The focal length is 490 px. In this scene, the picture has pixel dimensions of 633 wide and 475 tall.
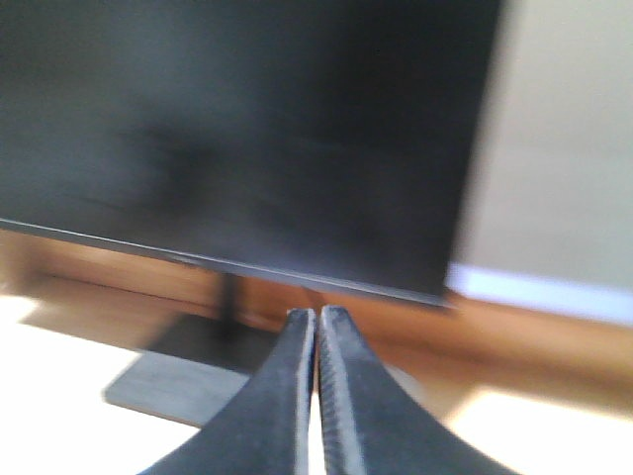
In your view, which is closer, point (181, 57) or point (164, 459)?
point (164, 459)

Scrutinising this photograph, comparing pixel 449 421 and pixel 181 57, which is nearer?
pixel 181 57

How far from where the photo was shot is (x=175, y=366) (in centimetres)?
58.3

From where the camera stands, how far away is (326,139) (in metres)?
0.44

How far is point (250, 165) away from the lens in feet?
1.52

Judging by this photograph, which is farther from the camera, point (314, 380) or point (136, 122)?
point (136, 122)

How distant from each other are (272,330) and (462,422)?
0.26 m

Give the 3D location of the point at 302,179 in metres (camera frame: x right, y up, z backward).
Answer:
(-0.012, 0.040, -0.457)

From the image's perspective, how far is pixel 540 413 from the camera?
0.55 metres

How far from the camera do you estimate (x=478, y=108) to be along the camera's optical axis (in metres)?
0.40

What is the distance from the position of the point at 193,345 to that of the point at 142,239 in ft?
0.56

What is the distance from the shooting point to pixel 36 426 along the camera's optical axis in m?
0.49

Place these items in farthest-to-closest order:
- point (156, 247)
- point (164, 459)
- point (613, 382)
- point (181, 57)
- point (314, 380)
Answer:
point (613, 382)
point (156, 247)
point (181, 57)
point (314, 380)
point (164, 459)

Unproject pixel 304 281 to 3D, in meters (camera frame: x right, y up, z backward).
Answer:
(-0.011, -0.059, -0.492)

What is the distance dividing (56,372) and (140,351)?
0.09 meters

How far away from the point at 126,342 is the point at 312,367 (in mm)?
597

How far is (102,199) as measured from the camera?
1.709ft

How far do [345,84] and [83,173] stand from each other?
0.29m

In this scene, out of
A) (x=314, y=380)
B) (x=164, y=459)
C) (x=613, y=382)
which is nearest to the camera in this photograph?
(x=164, y=459)

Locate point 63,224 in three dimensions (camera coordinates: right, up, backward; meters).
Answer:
(-0.277, -0.002, -0.547)

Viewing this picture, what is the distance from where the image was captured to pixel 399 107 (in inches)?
16.40

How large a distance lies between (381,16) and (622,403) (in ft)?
1.69

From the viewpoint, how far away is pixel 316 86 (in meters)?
0.43
